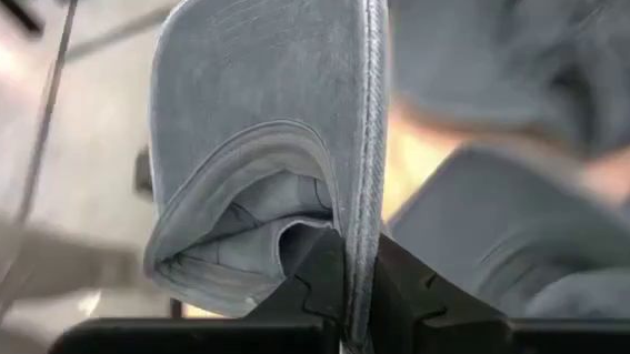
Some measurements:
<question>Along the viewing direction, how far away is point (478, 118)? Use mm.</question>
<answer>Approx. 294 millimetres.</answer>
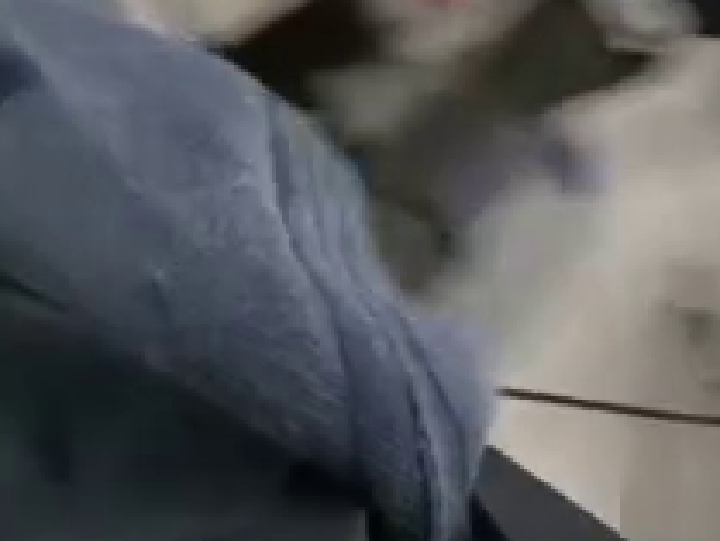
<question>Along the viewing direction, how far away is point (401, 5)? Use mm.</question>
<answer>Approx. 1092 millimetres.</answer>
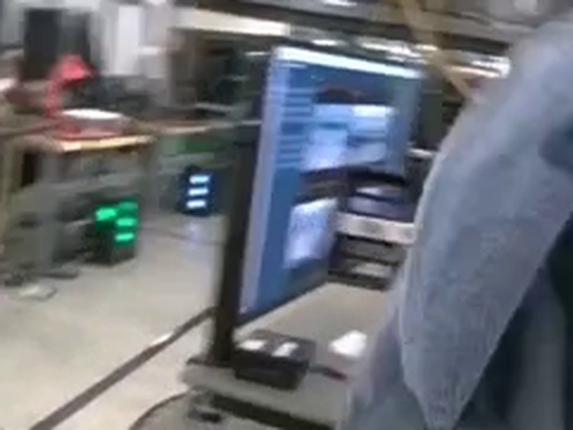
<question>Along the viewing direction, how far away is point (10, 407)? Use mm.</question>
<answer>Approx. 3242 millimetres.</answer>
